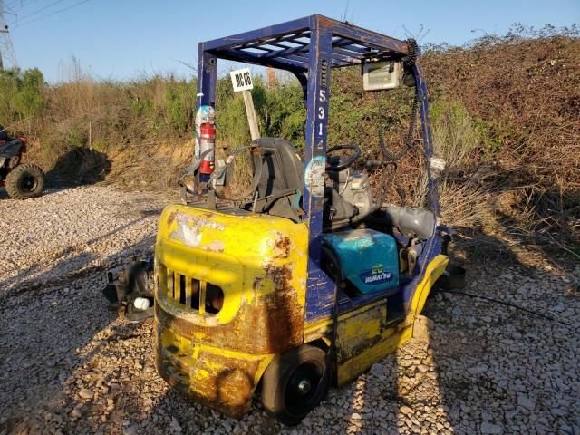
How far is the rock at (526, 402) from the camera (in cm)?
285.7
